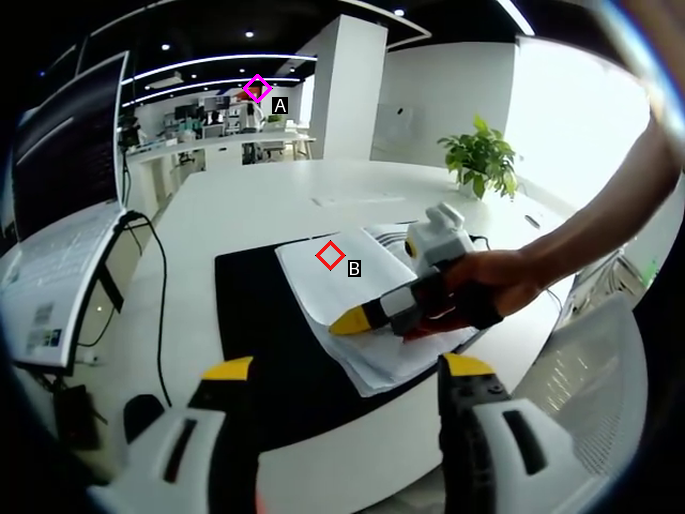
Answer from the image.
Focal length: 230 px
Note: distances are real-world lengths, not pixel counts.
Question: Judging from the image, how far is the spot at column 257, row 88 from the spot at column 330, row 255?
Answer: About 7.526 meters, straight-line.

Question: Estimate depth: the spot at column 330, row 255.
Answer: That's 0.387 meters.

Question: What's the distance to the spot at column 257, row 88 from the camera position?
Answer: Depth: 5.124 meters.

